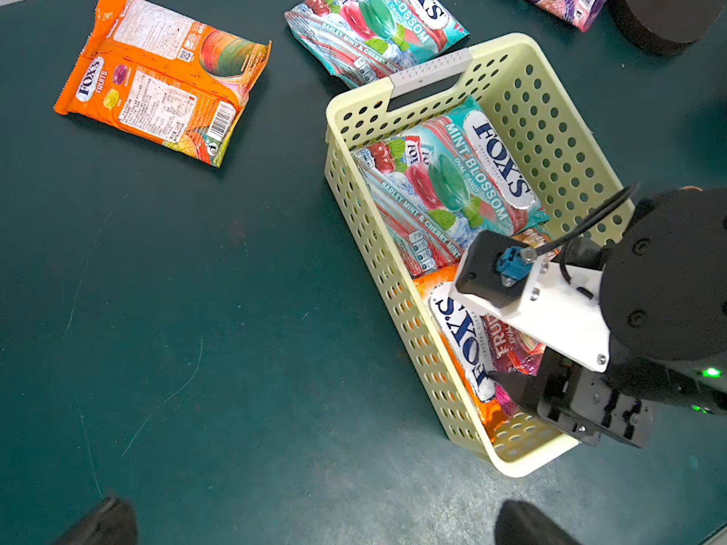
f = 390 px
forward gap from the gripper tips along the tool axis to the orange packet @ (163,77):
34.6cm
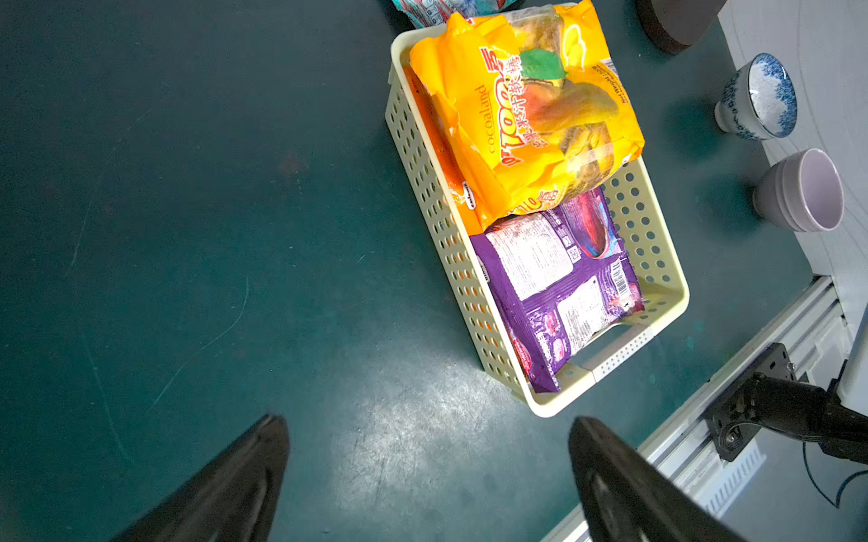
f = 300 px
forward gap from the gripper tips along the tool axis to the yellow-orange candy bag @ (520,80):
18.2cm
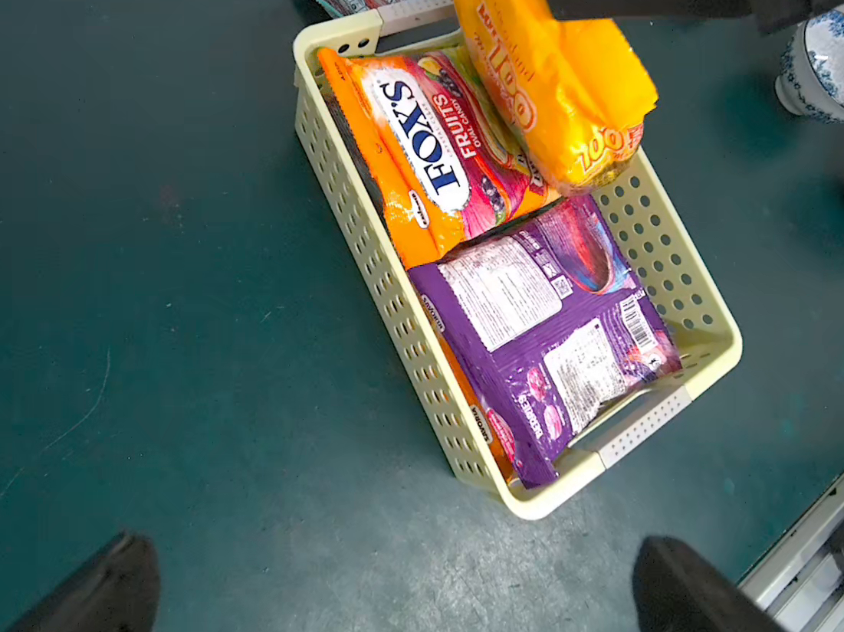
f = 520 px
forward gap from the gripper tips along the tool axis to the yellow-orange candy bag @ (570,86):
19.7cm
